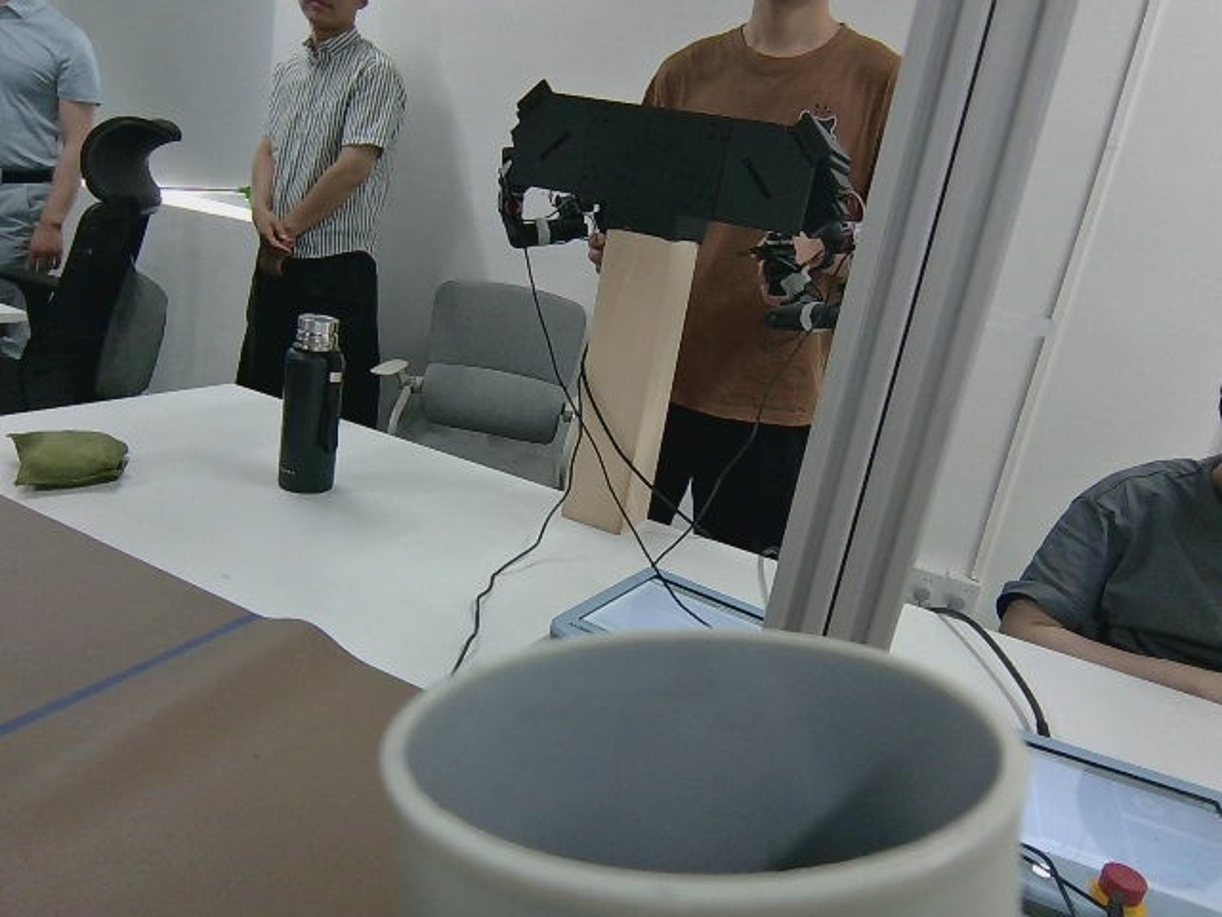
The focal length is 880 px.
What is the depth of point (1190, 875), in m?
0.66
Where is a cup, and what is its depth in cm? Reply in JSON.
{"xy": [642, 774], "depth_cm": 15.9}
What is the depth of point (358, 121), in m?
2.27
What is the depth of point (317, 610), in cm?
87.8
